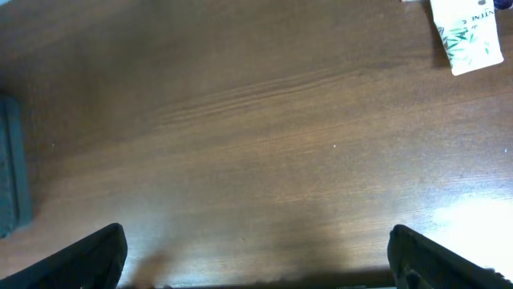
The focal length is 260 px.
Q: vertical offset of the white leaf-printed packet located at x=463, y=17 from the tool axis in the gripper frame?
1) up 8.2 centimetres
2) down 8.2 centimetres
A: 1)
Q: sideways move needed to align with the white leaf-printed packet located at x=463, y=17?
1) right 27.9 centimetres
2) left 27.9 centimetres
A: 1)
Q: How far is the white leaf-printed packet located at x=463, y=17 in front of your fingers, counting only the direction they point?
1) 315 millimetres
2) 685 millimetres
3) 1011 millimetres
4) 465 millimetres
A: 1)
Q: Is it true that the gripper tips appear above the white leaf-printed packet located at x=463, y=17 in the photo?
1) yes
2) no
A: 2)
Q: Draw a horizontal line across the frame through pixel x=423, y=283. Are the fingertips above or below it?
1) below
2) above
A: 2)
